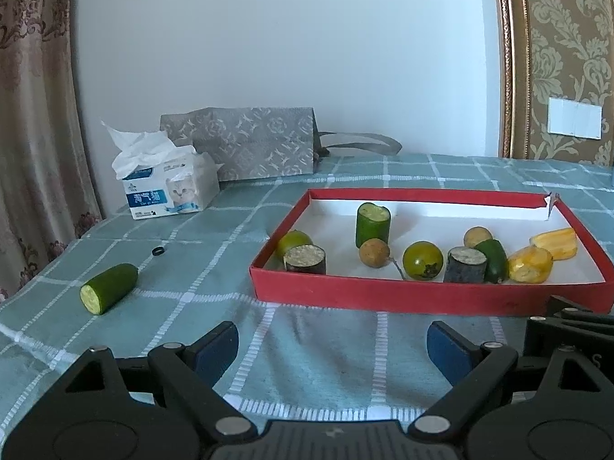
true width of the green tomato located at [423, 259]: 3.5cm
width across the brown round fruit located at [373, 252]: 2.8cm
the brown round fruit located at [373, 252] range from camera: 30.6cm
which farther the red tray vs the green tomato located at [423, 259]: The green tomato
